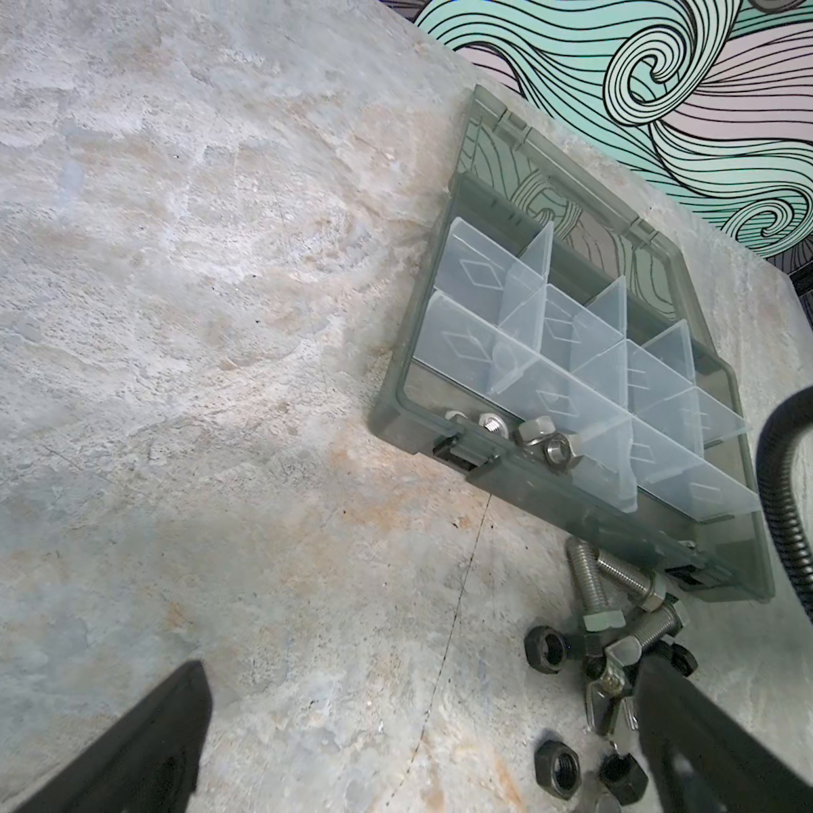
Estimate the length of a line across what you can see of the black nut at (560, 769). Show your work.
True span ≈ 2.6 cm
Edges: (534, 755), (580, 781)
Apparent span = √((580 - 534)² + (781 - 755)²) = 53 px
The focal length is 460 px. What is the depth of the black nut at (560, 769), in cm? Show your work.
Depth = focal length · true span / apparent span = 460 · 2.6 / 53 = 22.6 cm
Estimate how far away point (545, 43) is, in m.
0.518
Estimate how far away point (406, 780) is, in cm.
20.4
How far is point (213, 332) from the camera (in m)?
0.241
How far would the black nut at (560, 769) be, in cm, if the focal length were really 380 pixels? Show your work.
Depth = focal length · true span / apparent span = 380 · 2.6 / 53 = 18.6 cm
